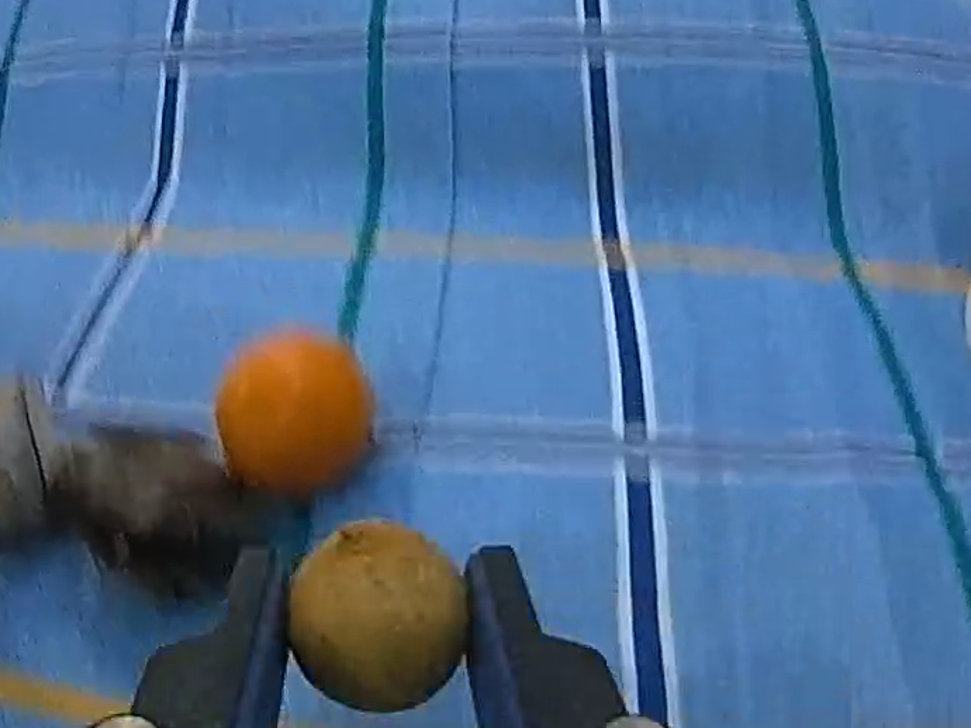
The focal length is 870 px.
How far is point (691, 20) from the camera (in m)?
0.261
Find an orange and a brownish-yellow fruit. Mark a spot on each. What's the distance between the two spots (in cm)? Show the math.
Orange: at (292, 394), depth: about 18.4 cm
Brownish-yellow fruit: at (377, 604), depth: about 10.5 cm
Offset in the image plane: about 2.9 cm
Depth offset = 18.4 - 10.5 = 7.9 cm
Straight-line distance = sqrt(offset in the image plane^2 + depth offset^2) = sqrt(2.9^2 + 7.9^2) = 8.4 cm
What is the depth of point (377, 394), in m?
0.221
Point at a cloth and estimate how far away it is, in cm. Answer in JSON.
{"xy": [636, 237], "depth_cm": 25.9}
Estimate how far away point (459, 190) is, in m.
0.280
